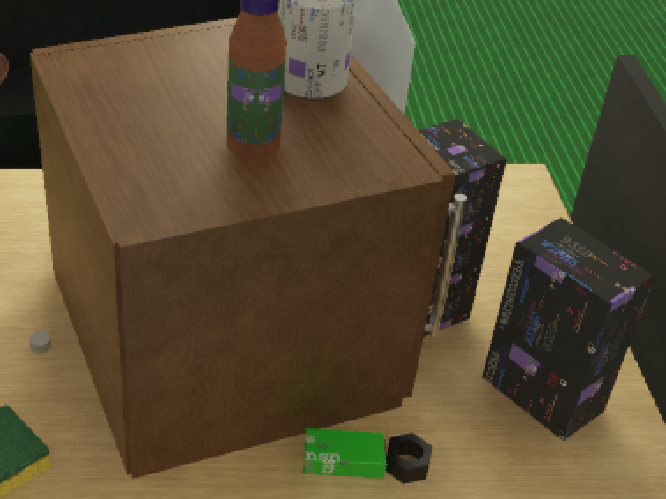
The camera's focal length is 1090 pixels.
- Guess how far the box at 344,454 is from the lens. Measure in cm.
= 97.2
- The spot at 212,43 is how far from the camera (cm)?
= 102.2
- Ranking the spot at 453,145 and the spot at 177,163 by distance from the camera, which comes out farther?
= spot at 453,145
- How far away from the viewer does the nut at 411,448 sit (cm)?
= 99.9
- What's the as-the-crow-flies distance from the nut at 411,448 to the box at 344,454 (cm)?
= 6.7
